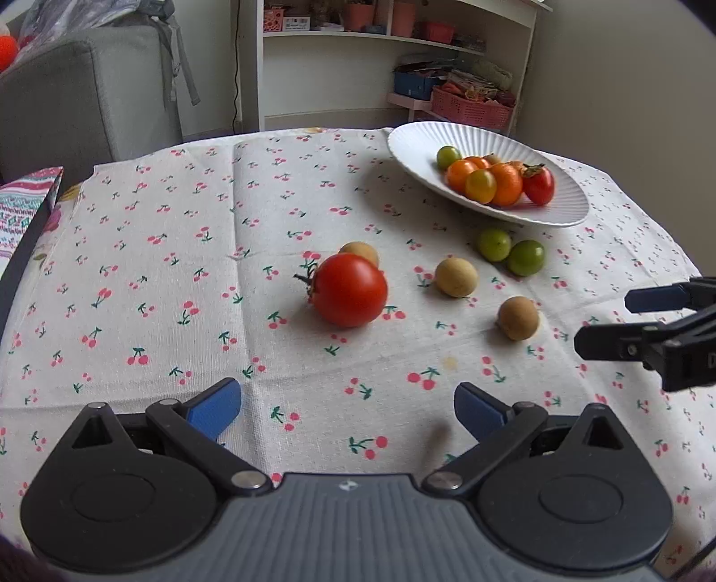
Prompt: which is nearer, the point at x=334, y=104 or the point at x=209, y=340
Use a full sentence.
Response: When the point at x=334, y=104 and the point at x=209, y=340 are compared by distance to the camera, the closer is the point at x=209, y=340.

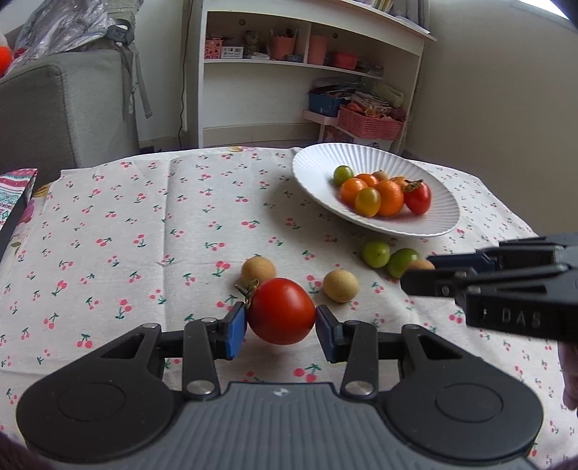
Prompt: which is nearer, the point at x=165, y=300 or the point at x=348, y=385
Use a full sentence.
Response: When the point at x=165, y=300 and the point at x=348, y=385 are compared by distance to the camera, the closer is the point at x=348, y=385.

